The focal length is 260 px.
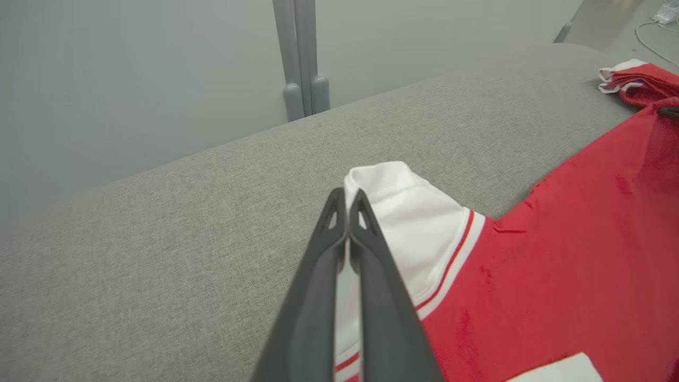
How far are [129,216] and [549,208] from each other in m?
0.36

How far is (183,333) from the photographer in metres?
0.16

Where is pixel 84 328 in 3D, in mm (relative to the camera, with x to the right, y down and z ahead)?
(-172, 99, 162)

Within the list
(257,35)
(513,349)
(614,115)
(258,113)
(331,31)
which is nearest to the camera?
(513,349)

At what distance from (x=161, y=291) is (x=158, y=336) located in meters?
0.03

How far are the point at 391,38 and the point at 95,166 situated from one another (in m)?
0.68

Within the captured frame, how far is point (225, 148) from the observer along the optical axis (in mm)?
285

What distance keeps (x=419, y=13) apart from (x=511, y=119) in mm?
418

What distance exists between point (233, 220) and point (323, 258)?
164 mm

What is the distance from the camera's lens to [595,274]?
7.12 inches

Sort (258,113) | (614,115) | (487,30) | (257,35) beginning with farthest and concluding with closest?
(487,30) > (258,113) > (257,35) > (614,115)

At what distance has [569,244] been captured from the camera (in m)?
0.20

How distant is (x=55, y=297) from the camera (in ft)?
0.57

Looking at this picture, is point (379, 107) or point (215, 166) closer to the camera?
point (215, 166)

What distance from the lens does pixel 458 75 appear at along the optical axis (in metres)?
0.38

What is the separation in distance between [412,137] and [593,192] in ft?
0.57

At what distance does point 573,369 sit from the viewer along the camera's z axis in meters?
0.14

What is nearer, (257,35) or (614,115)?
(614,115)

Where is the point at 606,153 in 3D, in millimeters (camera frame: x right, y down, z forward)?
(279, -30, 257)

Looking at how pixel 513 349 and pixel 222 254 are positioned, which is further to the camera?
pixel 222 254

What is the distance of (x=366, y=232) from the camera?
8.0 cm

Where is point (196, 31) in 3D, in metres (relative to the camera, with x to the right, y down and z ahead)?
(-0.232, -0.245, 0.410)

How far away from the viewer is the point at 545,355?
149 millimetres
